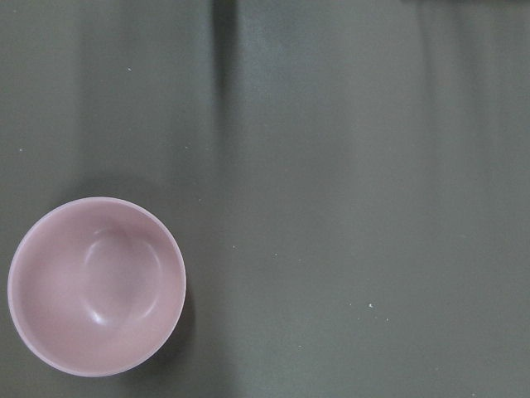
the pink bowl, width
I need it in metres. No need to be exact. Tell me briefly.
0.14m or so.
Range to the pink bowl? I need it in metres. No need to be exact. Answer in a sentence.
I'd say 0.34m.
